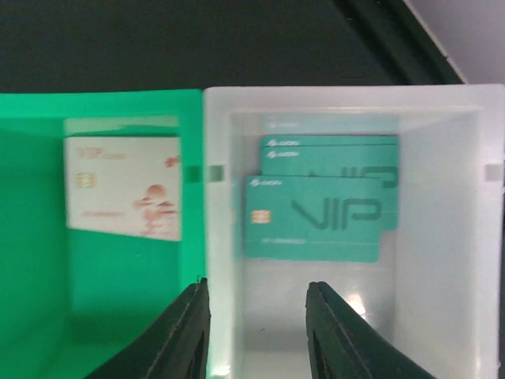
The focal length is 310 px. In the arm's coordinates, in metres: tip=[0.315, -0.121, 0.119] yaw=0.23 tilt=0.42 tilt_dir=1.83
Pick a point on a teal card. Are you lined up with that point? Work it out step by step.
Teal card: pixel (301, 219)
Spot straight below the gripper: (260, 236)
Error right in the image ≈ 0.026 m
Error up in the image ≈ 0.011 m
Image right, in the arm's axes = (cos(yaw), sin(yaw)) = (cos(0.23), sin(0.23)) = (0.974, 0.228)
Image up, in the arm's axes = (-sin(yaw), cos(yaw)) = (-0.228, 0.974)
Move = error right × image right + error up × image up = 0.026 × (0.974, 0.228) + 0.011 × (-0.228, 0.974) = (0.023, 0.017) m
New position = tip + move = (0.315, -0.121) + (0.023, 0.017) = (0.338, -0.104) m
Distance to move = √(0.023² + 0.017²) = 0.029 m
Lined up (within 0.02 m)? 0.029 ≥ 0.02, so no
